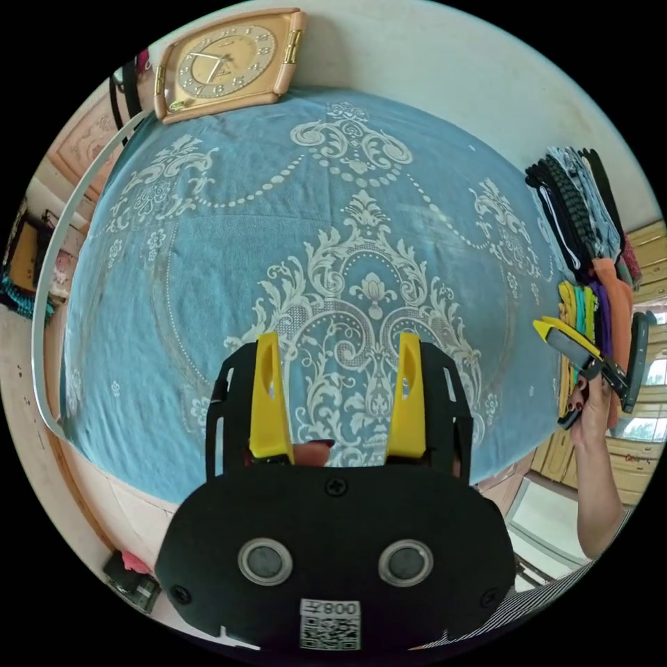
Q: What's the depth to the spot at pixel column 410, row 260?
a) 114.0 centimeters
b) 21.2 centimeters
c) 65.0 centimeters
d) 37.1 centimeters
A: d
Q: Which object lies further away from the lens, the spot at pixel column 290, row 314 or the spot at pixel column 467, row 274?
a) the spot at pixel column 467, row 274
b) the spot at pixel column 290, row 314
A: a
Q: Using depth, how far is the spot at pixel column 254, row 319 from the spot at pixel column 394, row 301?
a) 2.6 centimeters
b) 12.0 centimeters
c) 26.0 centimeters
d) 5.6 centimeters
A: c
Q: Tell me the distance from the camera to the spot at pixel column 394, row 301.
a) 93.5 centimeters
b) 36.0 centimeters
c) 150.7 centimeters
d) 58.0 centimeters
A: b
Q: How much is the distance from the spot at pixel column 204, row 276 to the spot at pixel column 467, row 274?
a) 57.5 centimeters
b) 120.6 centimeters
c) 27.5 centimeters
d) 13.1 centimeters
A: a
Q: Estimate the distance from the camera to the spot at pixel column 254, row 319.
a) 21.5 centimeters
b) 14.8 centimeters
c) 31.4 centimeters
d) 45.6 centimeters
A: c
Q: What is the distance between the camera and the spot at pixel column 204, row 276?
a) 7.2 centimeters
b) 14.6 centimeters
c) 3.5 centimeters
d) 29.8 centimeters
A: d
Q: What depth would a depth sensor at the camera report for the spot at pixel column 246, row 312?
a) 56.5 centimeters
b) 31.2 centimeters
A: b
